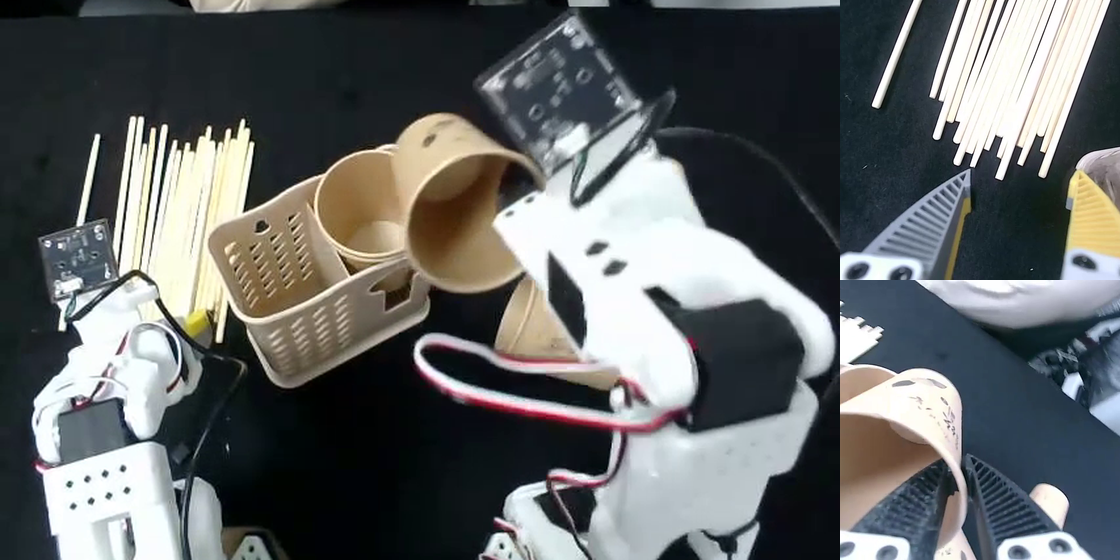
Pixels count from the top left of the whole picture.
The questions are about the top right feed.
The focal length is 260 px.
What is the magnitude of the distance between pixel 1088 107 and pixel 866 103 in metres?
0.16

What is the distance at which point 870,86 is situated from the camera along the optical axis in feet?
0.65

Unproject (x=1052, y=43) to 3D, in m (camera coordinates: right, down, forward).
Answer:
(0.055, -0.073, 0.199)

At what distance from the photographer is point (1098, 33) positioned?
202mm

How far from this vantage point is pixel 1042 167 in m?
0.19

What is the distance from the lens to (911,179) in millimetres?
187

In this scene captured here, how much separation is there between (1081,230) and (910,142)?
0.430ft

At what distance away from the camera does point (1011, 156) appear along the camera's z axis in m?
0.19

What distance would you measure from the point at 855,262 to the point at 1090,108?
17.6 cm

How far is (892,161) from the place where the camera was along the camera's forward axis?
7.44 inches

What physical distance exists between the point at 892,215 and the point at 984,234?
64 millimetres

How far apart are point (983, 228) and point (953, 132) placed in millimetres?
70

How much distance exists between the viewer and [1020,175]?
0.614ft

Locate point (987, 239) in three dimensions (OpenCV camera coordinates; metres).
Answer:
(0.005, 0.068, 0.181)

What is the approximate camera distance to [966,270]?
17.8 centimetres

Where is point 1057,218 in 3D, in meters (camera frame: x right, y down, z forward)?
(0.053, 0.055, 0.183)

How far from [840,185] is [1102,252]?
0.17 metres

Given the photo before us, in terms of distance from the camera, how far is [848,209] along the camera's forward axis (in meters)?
0.18
